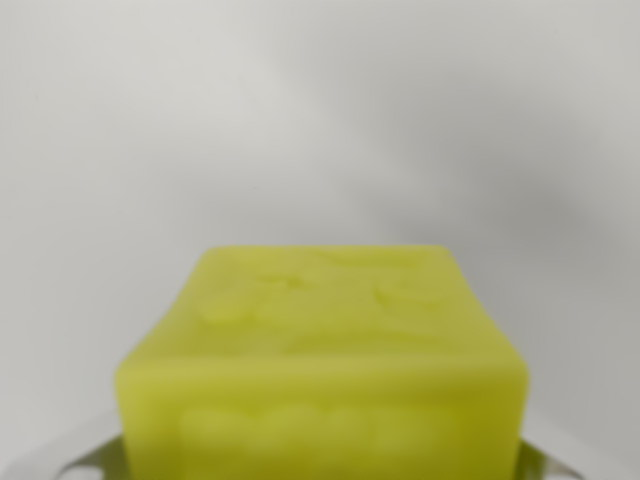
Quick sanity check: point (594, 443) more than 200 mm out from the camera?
yes

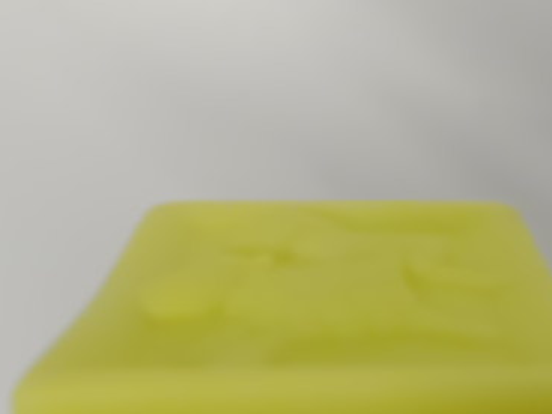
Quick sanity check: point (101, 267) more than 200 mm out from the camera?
yes

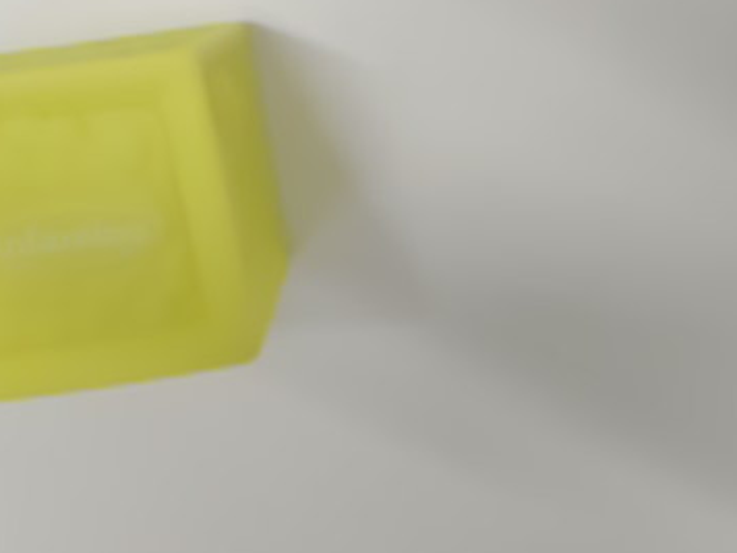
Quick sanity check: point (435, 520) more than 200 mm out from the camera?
yes

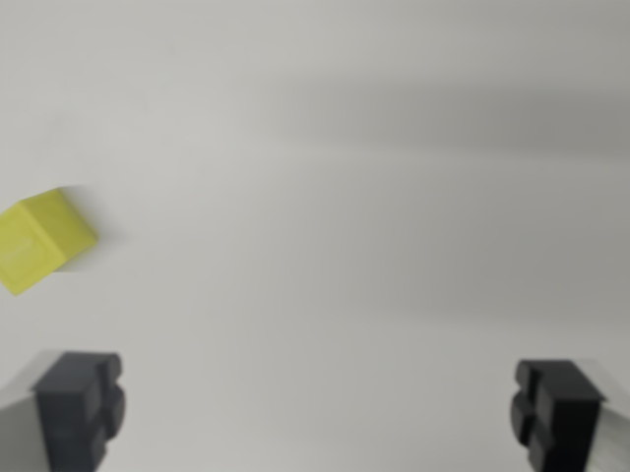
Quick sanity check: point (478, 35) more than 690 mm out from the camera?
no

